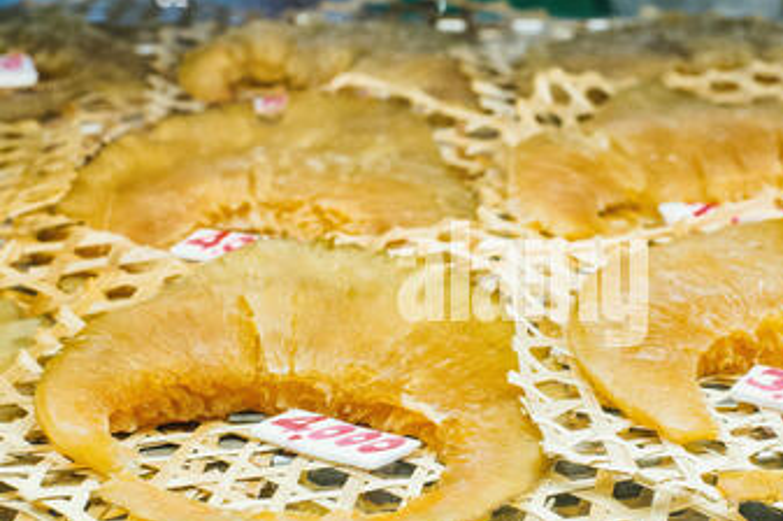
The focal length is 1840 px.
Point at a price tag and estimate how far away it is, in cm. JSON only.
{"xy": [333, 440], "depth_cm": 70.4}
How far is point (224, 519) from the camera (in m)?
0.648
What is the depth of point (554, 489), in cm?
67.8
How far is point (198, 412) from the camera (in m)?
0.735
